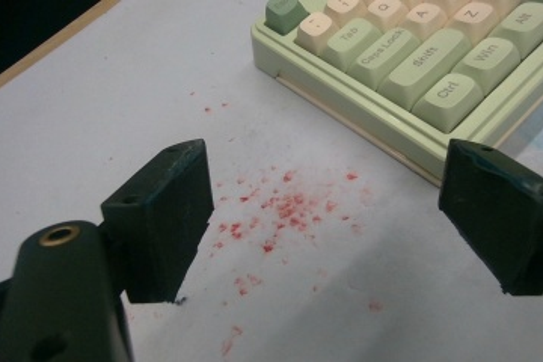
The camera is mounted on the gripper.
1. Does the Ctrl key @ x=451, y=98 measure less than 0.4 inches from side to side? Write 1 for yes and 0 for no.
0
